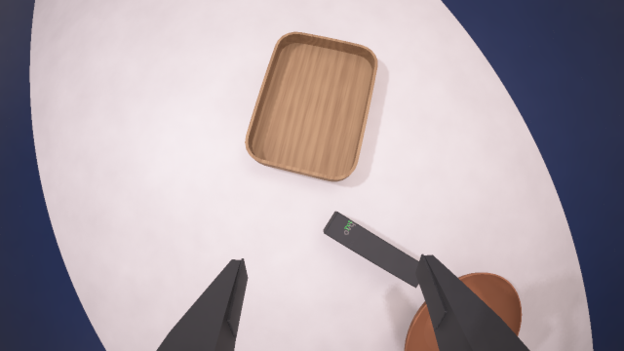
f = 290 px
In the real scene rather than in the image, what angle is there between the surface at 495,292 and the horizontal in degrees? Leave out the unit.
46
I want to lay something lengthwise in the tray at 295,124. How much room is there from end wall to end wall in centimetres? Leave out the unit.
11.9
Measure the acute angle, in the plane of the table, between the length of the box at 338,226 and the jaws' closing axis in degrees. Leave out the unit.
33
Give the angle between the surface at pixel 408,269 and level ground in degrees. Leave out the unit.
0
